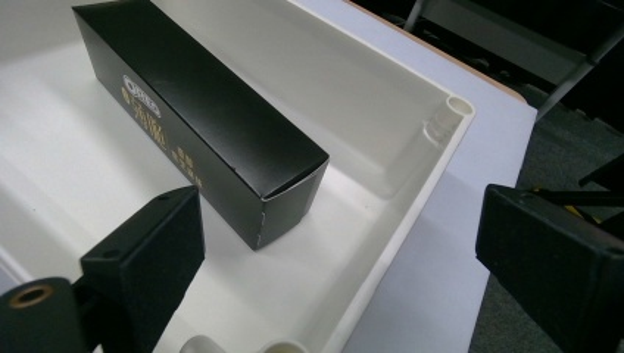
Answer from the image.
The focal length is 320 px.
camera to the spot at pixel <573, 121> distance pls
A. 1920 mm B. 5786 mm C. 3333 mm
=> A.
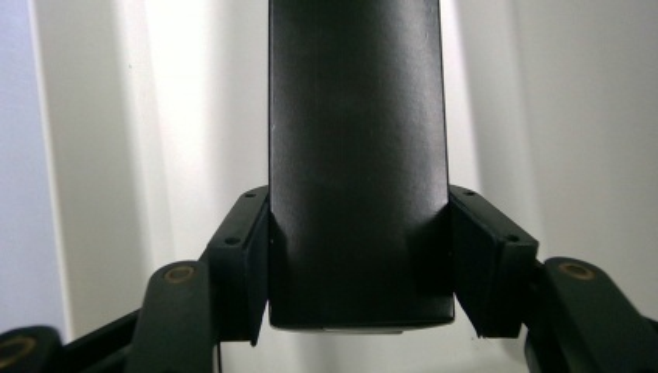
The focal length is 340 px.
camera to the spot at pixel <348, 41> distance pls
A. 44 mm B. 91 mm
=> B.
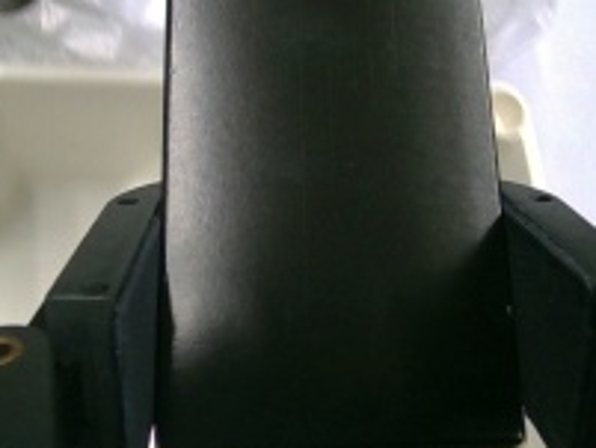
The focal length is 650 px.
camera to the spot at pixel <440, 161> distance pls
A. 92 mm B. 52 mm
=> A.
